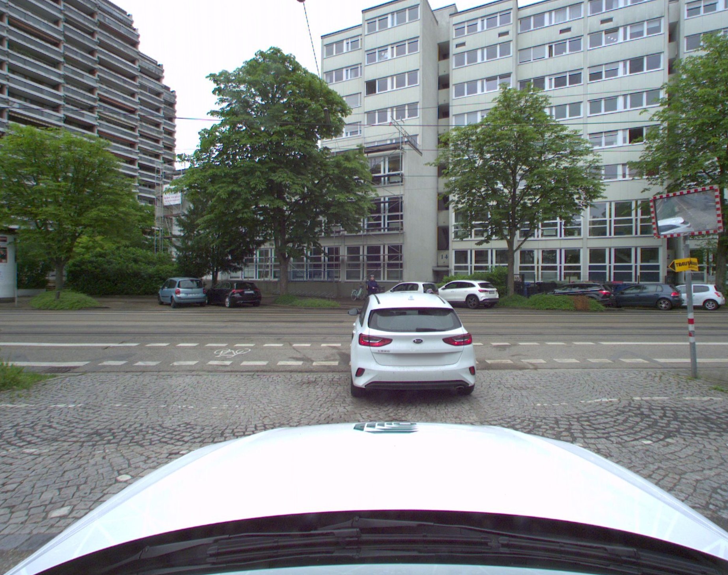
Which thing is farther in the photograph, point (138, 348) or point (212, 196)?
point (212, 196)

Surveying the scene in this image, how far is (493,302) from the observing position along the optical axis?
20.8 meters

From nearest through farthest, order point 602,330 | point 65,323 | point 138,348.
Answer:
point 138,348 < point 602,330 < point 65,323

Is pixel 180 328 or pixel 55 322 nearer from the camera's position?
pixel 180 328

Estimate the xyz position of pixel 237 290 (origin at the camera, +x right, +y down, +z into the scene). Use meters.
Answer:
(-6.53, 0.11, 20.28)

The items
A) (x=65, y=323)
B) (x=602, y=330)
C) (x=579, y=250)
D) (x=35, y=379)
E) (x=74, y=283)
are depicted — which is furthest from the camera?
(x=579, y=250)

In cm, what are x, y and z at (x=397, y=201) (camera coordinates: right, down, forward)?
(261, -648, 2876)

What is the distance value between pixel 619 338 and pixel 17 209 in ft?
95.2

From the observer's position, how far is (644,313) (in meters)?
18.0

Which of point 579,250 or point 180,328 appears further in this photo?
point 579,250

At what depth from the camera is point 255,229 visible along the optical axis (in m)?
27.3

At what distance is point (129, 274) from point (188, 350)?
22074mm

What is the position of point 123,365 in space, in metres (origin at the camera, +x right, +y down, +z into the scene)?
(-4.66, 1.49, 7.73)

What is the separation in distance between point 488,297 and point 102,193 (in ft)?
77.5

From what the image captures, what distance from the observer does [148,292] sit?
89.5 feet

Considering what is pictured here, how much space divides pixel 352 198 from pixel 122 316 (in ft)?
40.2

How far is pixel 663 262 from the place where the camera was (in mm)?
28654

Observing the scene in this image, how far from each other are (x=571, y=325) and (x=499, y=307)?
344 inches

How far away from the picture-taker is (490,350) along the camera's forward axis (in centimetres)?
858

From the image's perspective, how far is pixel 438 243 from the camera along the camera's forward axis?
39.4m

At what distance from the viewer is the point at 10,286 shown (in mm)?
22755

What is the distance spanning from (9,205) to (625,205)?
4364 cm

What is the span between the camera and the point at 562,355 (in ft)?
26.5
